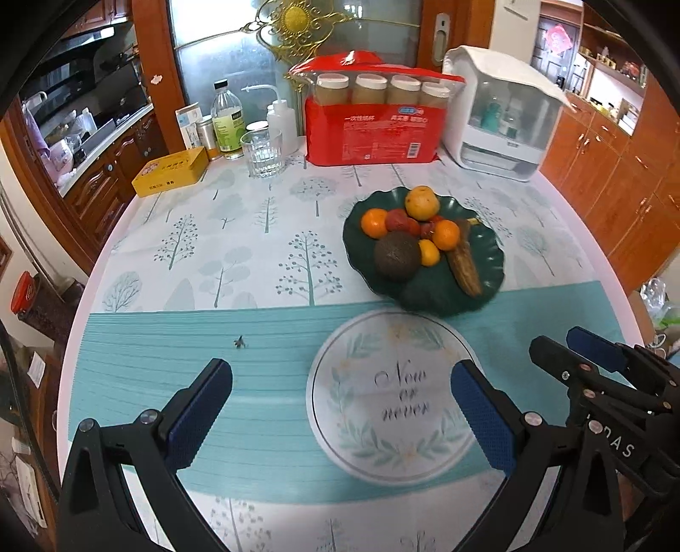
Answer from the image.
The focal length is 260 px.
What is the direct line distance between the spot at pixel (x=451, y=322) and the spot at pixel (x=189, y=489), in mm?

376 millimetres.

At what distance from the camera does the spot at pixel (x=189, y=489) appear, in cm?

18.8 centimetres.

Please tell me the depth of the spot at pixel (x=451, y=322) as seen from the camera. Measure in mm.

307 millimetres.

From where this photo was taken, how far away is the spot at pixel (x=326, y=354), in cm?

28.6 centimetres.

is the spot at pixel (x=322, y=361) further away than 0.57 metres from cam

No.

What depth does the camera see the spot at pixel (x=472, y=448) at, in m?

0.220 metres.

